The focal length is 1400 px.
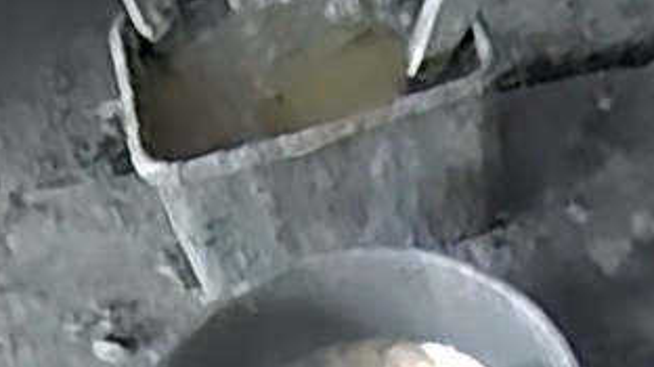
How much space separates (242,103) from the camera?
0.584 metres

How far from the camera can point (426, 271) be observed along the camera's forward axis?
0.556 meters

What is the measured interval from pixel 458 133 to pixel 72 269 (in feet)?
0.670

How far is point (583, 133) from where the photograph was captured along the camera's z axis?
673mm

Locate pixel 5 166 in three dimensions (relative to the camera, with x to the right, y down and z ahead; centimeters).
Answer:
(-16.5, -0.8, 72.4)

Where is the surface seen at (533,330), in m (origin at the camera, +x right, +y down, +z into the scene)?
(0.078, 0.055, 0.526)

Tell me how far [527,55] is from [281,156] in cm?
21.1

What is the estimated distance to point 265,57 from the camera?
599 mm

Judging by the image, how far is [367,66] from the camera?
59.5 cm

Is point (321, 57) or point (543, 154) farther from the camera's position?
point (543, 154)

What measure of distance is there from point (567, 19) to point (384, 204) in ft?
0.607

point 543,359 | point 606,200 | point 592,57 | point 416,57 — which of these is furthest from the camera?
point 592,57

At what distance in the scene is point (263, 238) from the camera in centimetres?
60.4

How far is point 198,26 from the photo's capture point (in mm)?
616

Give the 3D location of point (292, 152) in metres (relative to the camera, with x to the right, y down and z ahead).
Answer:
(-0.014, -0.012, 0.561)

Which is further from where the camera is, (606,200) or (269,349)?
(606,200)

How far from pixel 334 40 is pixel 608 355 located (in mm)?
181

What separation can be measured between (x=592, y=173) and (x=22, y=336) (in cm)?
27.7

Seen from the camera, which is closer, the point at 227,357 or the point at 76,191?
the point at 227,357

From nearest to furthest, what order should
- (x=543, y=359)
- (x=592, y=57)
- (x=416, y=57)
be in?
(x=543, y=359) < (x=416, y=57) < (x=592, y=57)

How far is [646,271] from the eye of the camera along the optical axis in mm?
616

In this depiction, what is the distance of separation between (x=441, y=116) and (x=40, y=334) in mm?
216

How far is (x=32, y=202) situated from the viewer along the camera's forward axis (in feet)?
2.299
